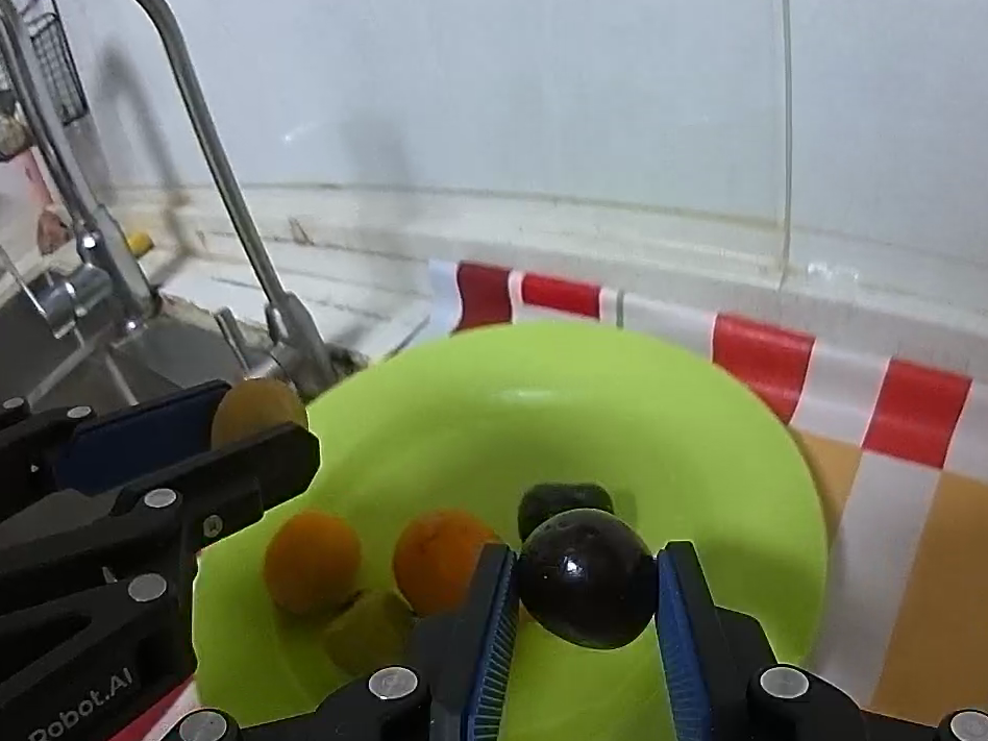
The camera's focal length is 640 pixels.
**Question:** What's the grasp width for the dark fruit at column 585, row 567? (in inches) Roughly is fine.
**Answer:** 1 in.

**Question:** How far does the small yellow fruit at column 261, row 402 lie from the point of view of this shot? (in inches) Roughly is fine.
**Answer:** 6 in.

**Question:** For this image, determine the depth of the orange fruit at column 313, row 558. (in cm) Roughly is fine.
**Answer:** 19 cm.

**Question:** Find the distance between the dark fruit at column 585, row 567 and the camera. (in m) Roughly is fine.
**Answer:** 0.10 m.

